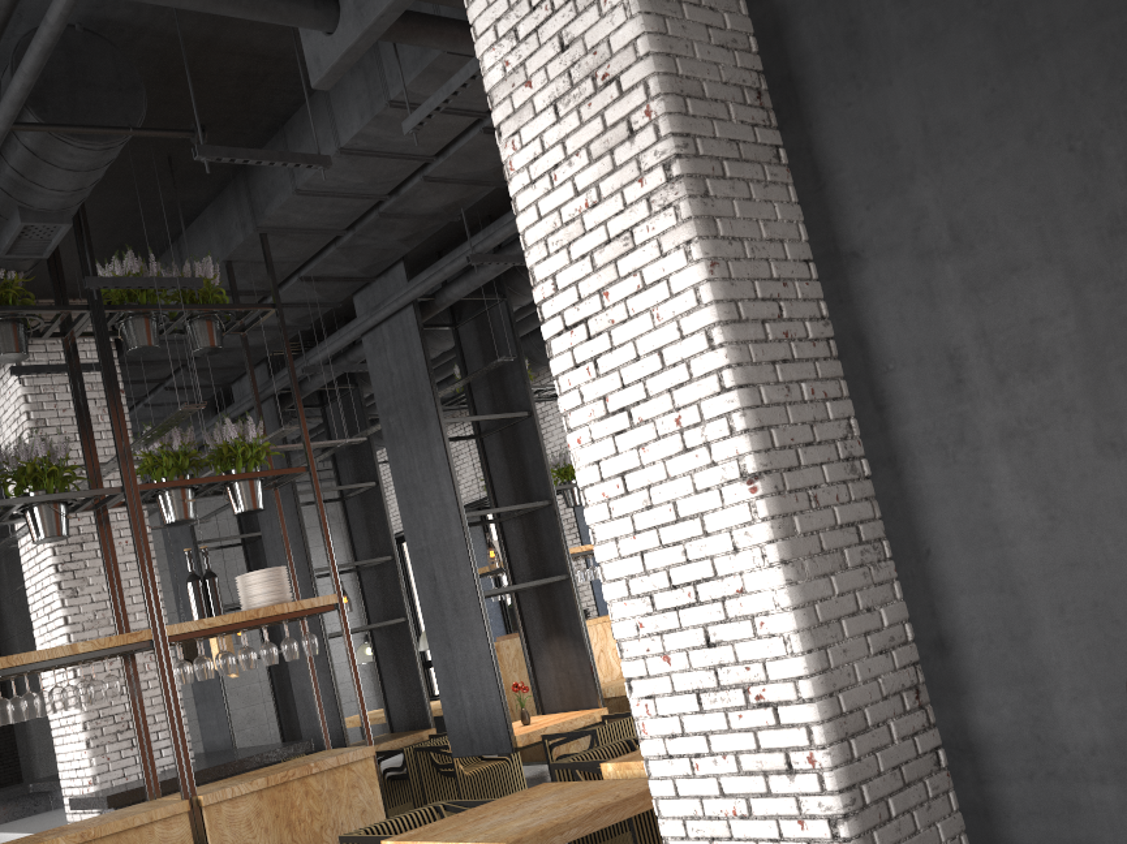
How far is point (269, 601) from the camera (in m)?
7.480
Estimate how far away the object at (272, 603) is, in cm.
750.0
